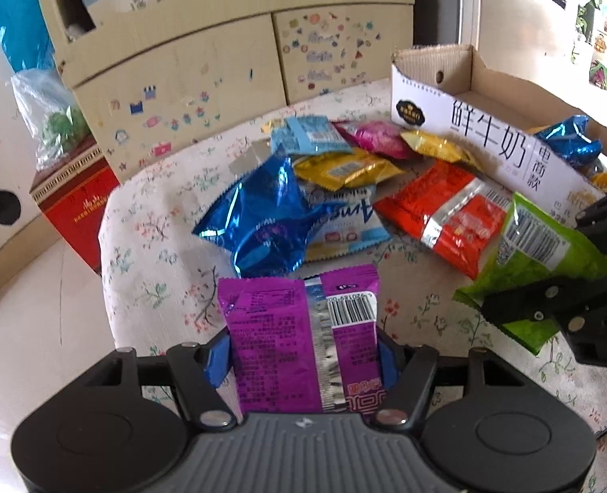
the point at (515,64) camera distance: 0.43 m
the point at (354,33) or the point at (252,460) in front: the point at (252,460)
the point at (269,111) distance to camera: 0.41 m
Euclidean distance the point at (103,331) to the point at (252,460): 0.65 m
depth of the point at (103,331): 0.52 m
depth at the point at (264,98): 0.39 m
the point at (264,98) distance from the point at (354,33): 0.18 m
